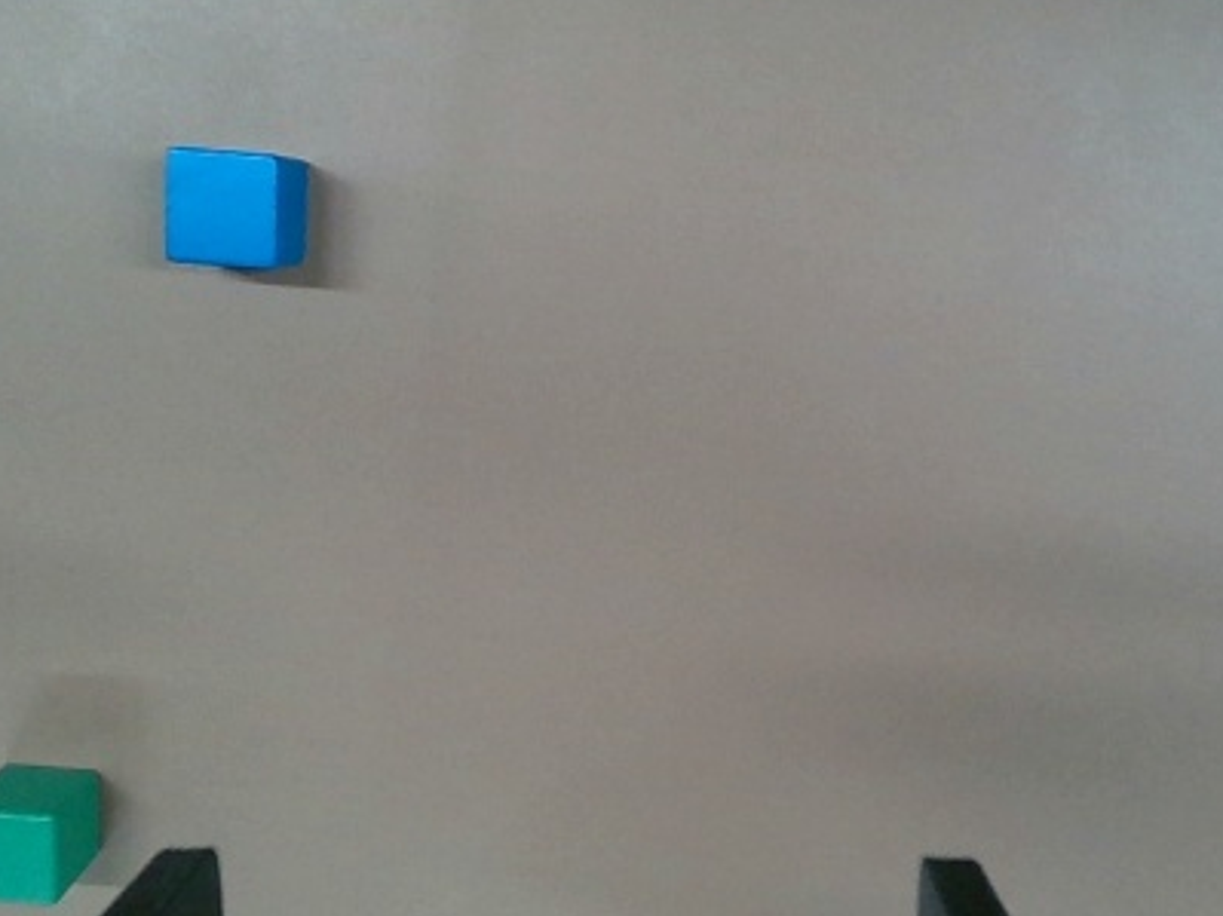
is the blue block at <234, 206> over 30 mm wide Yes.
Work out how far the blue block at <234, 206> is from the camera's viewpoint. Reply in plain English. Measured from the camera, the blue block at <234, 206> is 513 mm away.
